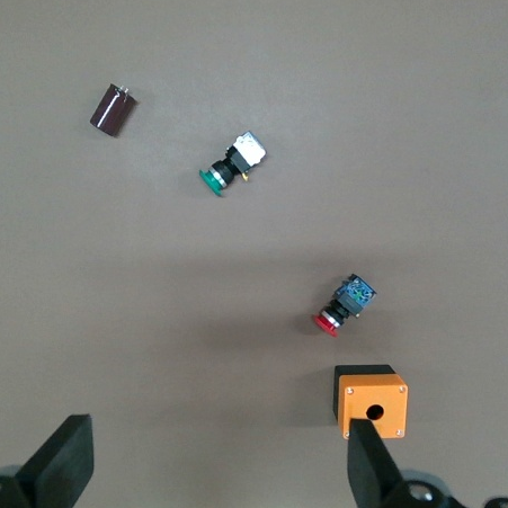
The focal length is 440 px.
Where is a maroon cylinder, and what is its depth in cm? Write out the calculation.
Pixel: (116, 106)
Opposite edges: (102, 130), (126, 89)
Span in the image = sqrt((126 - 102)^2 + (130 - 89)^2) = 48 px
True span ≈ 5.3 cm
Depth = focal length * true span / span in the image = 440 * 5.3 / 48 = 48.6 cm
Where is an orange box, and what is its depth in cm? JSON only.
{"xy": [371, 393], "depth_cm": 52.6}
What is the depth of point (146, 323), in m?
0.567
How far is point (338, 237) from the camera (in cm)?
54.9
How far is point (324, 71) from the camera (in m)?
0.511
